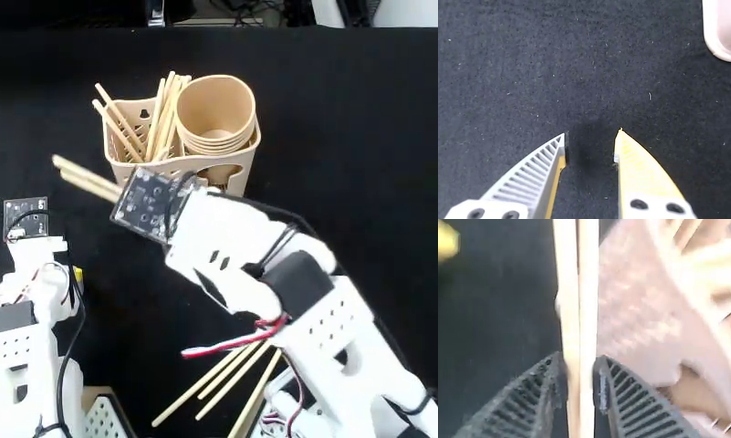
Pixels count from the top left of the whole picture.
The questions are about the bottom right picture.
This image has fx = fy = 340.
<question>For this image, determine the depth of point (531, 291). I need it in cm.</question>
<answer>Looks like 26.7cm.</answer>
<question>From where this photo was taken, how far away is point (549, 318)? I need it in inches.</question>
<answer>About 10.5in from the camera.</answer>
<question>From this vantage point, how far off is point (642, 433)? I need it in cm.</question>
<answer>Its depth is about 9.1cm.</answer>
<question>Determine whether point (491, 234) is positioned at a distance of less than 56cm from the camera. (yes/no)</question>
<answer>yes</answer>
